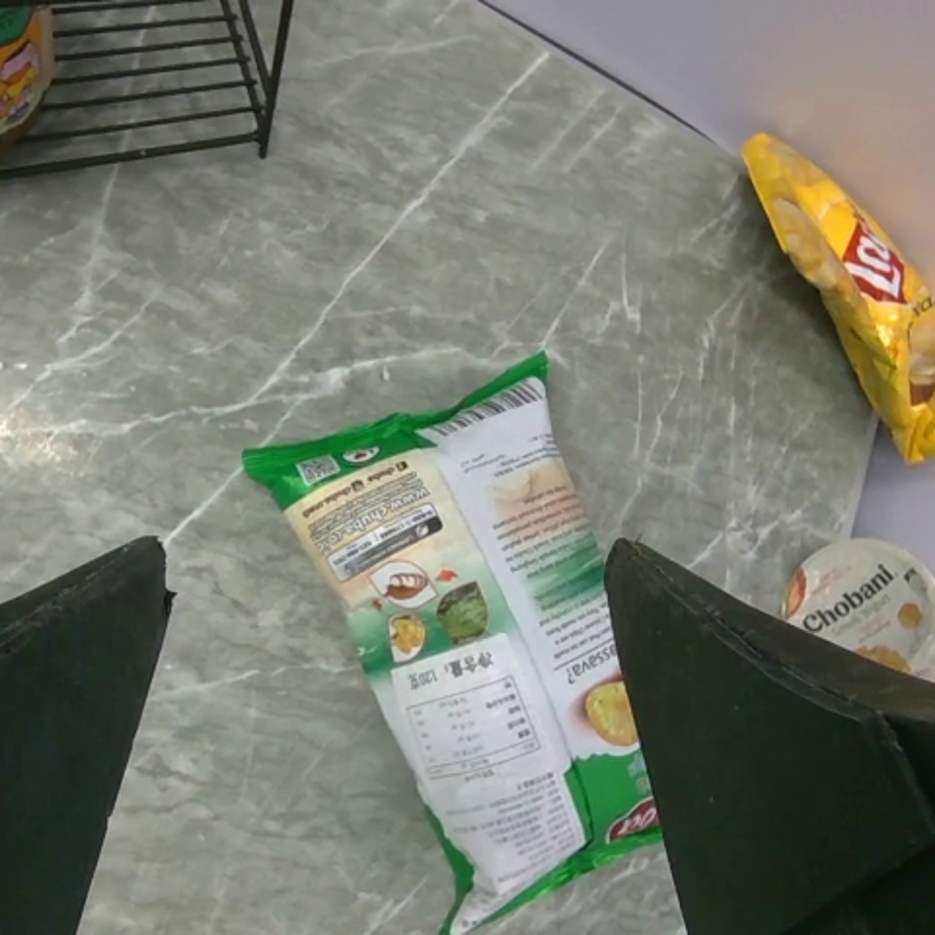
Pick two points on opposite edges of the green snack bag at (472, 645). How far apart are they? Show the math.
Physical size ≈ 24.9 cm
Edges: (396, 415), (554, 889)
Size in the image = √((554 - 396)² + (889 - 415)²) = 500 px
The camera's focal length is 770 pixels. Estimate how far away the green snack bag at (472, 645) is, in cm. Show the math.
Distance from the camera = focal length × physical size / size in the image = 770 × 24.9 / 500 = 38.3 cm
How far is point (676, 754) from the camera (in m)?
0.112
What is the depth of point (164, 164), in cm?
43.2
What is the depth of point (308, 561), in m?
0.429
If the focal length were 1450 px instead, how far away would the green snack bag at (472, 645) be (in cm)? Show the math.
Distance from the camera = focal length × physical size / size in the image = 1450 × 24.9 / 500 = 72.2 cm
